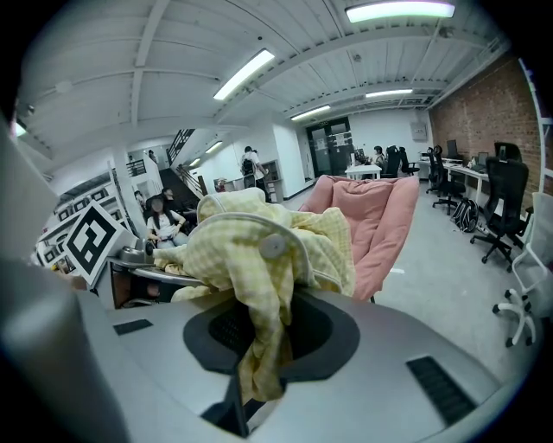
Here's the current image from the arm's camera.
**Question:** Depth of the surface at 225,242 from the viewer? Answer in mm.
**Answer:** 80 mm.

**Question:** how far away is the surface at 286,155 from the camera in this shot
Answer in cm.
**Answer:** 384 cm.

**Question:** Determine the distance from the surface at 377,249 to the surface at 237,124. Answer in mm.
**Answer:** 4729 mm.

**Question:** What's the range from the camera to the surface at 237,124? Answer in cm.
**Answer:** 355 cm.

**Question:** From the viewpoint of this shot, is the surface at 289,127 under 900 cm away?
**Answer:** Yes.

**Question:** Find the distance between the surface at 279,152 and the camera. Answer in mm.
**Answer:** 3620 mm.

